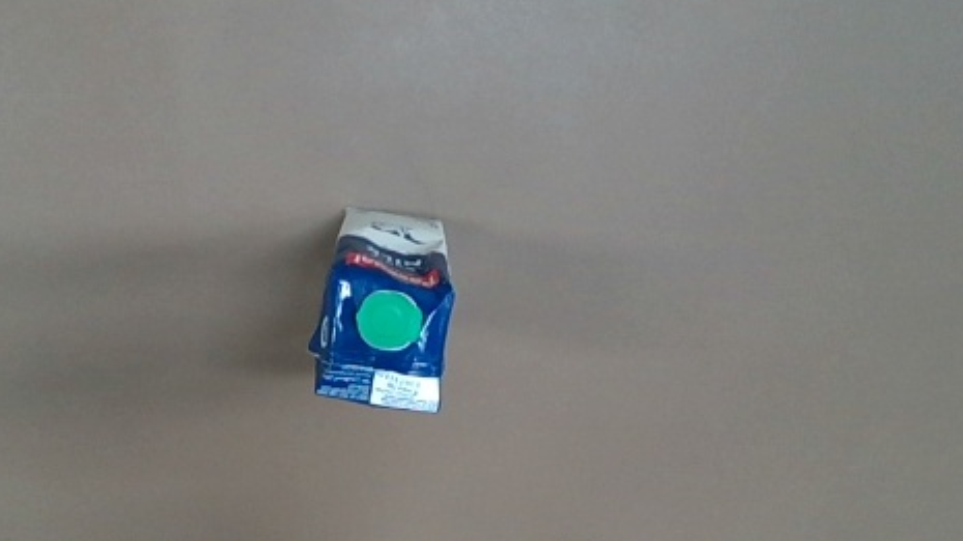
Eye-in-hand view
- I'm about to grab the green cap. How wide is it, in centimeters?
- Around 3.5 cm.
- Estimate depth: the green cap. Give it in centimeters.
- Around 42.8 cm.
